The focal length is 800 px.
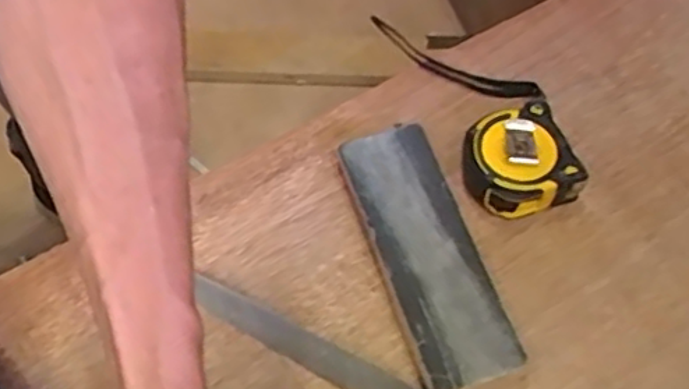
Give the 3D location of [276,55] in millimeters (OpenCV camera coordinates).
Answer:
(-93, -192, 1094)

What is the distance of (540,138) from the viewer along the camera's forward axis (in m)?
0.520

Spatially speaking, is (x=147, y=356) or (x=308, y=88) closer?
(x=147, y=356)

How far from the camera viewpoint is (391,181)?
517 millimetres

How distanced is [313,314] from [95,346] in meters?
0.131

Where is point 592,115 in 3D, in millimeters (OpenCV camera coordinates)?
(187, -60, 600)

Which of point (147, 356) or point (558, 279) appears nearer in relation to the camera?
point (147, 356)

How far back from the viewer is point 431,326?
0.460 m

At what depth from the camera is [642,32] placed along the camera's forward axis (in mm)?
633

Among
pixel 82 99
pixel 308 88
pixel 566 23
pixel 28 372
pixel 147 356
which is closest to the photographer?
pixel 82 99

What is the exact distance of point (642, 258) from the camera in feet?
1.698

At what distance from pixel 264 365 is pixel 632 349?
22.2cm

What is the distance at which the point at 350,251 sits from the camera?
1.683 feet

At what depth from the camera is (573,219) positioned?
527 millimetres

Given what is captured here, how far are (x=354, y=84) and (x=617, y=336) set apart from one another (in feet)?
2.034

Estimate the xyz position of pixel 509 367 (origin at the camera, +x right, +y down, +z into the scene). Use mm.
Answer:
(94, 99, 453)

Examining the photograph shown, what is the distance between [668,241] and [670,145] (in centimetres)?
8.7

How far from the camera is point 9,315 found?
48.5 centimetres

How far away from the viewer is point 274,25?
1.139 meters

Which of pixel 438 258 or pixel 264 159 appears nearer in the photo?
pixel 438 258

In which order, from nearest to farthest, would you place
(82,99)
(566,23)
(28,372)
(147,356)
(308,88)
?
(82,99)
(147,356)
(28,372)
(566,23)
(308,88)

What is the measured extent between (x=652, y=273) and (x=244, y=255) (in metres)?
0.262

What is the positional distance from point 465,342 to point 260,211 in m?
0.164
